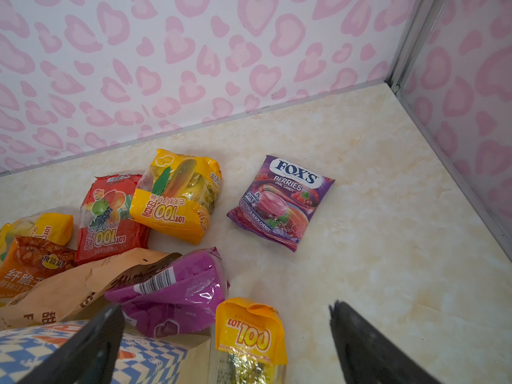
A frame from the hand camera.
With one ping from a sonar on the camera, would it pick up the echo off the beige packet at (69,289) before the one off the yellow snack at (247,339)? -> no
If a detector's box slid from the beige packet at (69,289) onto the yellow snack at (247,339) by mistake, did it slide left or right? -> right
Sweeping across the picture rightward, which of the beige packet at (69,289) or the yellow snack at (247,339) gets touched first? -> the beige packet
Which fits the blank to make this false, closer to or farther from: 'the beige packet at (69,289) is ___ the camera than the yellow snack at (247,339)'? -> closer to
